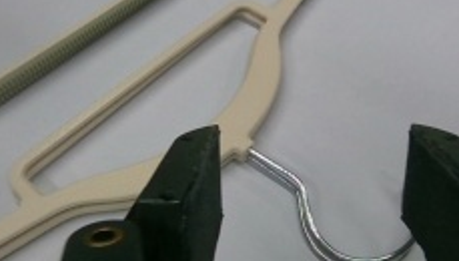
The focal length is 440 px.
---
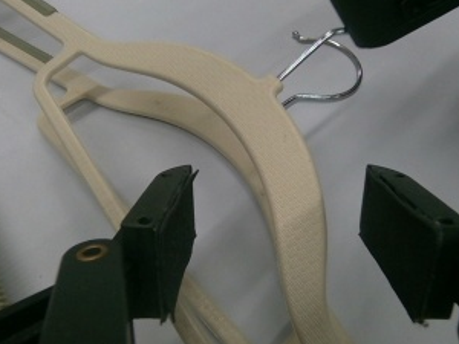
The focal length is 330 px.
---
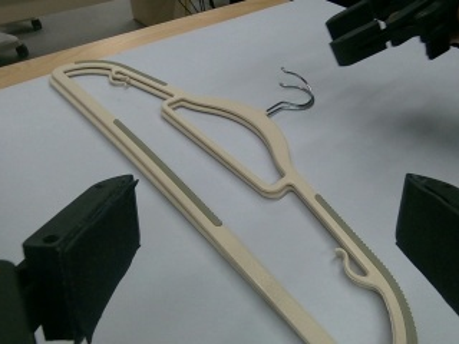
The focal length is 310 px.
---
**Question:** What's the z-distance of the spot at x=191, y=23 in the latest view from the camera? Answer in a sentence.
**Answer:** It's roughly 20.7 in from the lens.

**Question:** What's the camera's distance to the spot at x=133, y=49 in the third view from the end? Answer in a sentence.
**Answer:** I'd say 9.8 in.

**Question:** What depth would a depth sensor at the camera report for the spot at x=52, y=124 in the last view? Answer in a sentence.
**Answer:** I'd say 11.9 in.

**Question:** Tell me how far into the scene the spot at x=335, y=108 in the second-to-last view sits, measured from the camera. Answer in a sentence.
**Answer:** I'd estimate 6.6 in.

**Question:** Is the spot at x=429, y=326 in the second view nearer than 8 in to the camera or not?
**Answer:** yep

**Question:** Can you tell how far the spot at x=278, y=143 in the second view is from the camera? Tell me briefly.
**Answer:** Roughly 4.3 in from the viewpoint.

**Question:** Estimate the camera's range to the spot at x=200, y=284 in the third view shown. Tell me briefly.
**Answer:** Maybe 7.7 in.

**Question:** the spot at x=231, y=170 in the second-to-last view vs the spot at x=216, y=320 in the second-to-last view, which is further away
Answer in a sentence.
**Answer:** It would be the spot at x=231, y=170 in the second-to-last view.

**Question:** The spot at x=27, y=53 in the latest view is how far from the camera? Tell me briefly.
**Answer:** 63.5 in, roughly.

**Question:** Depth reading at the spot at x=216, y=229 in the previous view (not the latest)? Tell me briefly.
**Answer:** Depth: 5.4 in.

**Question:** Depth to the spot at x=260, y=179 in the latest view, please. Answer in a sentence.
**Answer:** The camera is 9.9 in from the spot at x=260, y=179 in the latest view.

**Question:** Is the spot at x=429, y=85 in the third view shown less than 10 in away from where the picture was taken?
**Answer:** nope

